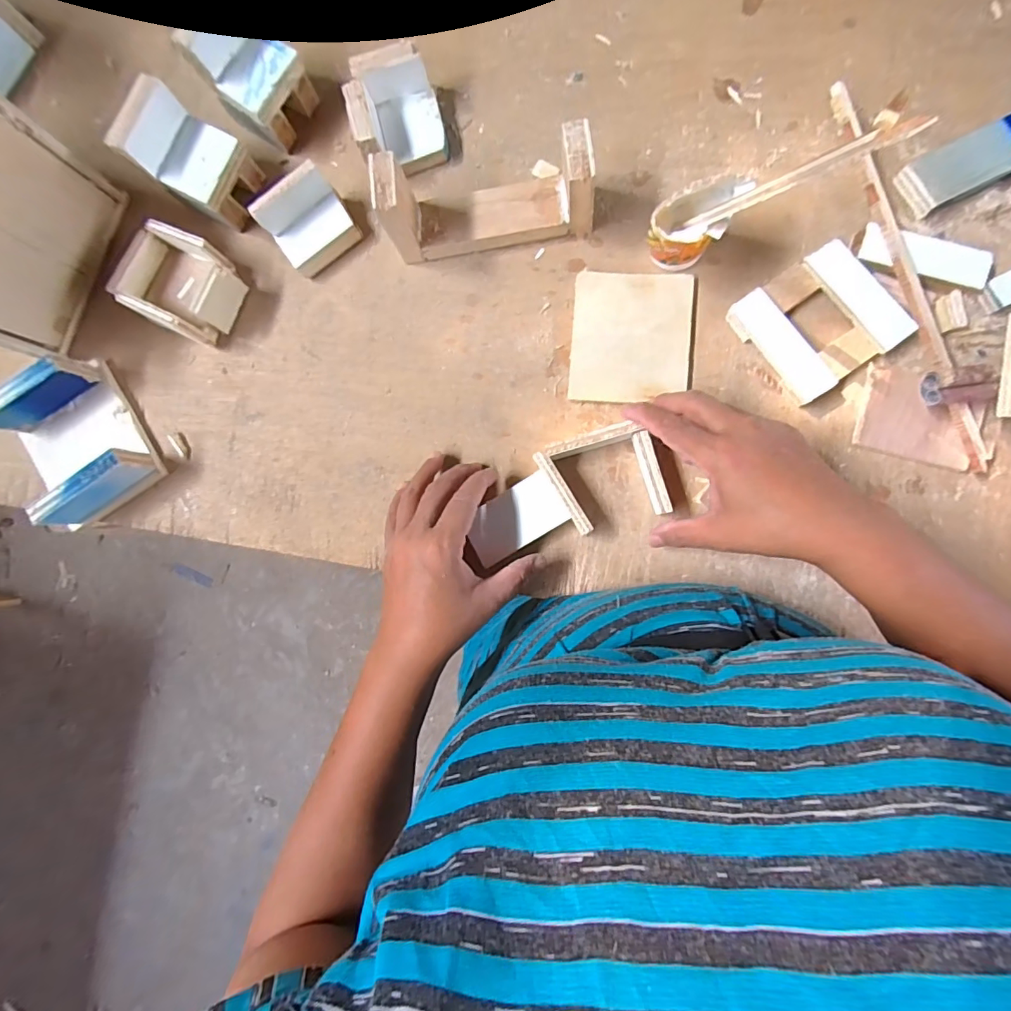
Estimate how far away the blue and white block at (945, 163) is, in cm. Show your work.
Edge pixels: (897, 192), (1010, 136)
Actual size ≈ 9.2 cm
Size in the image = √((1010 − 897)² + (192 − 136)²) = 126 px
Focal length ≈ 490 px
Depth = focal length × actual size ÷ size in the image = 490 × 9.2 ÷ 126 = 35.8 cm
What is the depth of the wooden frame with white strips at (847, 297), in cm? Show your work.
Edge pixels: (764, 361), (882, 284)
Actual size ≈ 10.4 cm
Size in the image = √((882 − 764)² + (361 − 284)²) = 141 px
Depth = focal length × actual size ÷ size in the image = 490 × 10.4 ÷ 141 = 36.1 cm
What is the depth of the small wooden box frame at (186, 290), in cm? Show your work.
Edge pixels: (125, 251), (239, 316)
Actual size ≈ 10.8 cm
Size in the image = √((239 − 125)² + (316 − 251)²) = 131 px
Depth = focal length × actual size ÷ size in the image = 490 × 10.8 ÷ 131 = 40.4 cm
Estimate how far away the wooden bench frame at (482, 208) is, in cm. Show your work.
Edge pixels: (371, 210), (596, 172)
Actual size ≈ 17.1 cm
Size in the image = √((596 − 371)² + (210 − 172)²) = 228 px
Depth = focal length × actual size ÷ size in the image = 490 × 17.1 ÷ 228 = 36.8 cm
